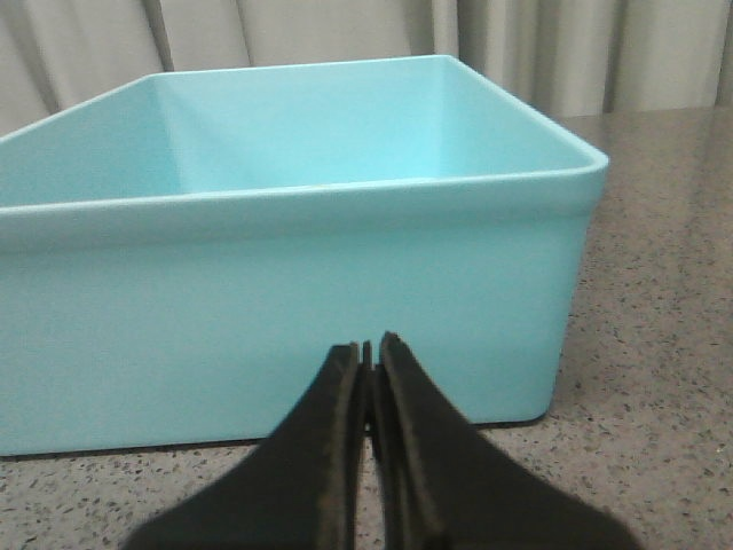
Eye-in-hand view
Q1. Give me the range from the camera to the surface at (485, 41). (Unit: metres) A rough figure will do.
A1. About 0.67 meters

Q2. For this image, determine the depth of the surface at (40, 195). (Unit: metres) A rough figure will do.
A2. About 0.27 meters

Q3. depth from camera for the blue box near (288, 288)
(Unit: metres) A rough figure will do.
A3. About 0.18 meters

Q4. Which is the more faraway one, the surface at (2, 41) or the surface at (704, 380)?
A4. The surface at (2, 41)

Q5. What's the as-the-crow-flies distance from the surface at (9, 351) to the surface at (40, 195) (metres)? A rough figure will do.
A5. About 0.11 meters

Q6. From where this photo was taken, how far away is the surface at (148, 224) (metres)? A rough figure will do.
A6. About 0.17 meters

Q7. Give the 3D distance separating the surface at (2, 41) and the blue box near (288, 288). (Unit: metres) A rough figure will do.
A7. About 0.61 meters

